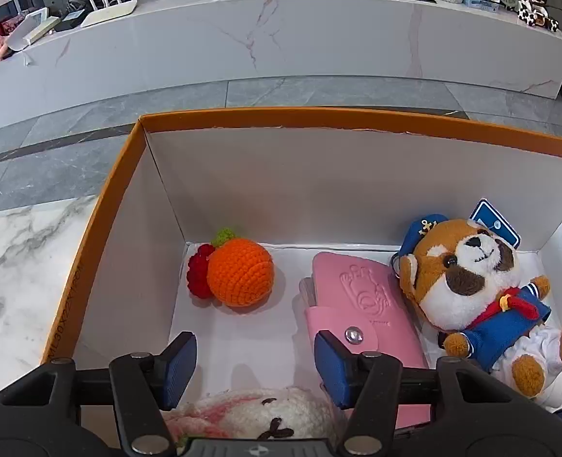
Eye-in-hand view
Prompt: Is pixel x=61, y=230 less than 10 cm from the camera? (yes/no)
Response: No.

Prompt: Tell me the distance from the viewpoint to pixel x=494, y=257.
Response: 16.5 cm.

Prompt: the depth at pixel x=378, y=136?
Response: 17.6 cm.

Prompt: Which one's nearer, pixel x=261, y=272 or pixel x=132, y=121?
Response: Pixel x=261, y=272.

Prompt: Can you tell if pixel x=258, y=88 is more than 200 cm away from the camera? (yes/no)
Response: No.

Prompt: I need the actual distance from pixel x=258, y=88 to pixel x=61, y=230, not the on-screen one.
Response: 98.9 cm.

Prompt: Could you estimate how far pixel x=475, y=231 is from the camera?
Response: 17.8 cm.

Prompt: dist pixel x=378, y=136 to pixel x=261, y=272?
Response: 10.0 cm.

